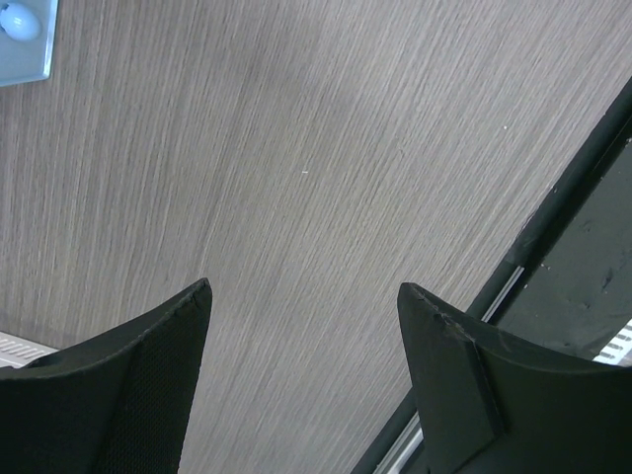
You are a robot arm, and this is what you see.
1. How far back from the lens is the table near x=295, y=148?
Approximately 10.9 inches.
2. If I'm looking through this camera, how far away is point x=495, y=336?
Depth: 3.6 inches.
3. How far does the camera sit from point x=471, y=205?
It's roughly 11.6 inches from the lens.
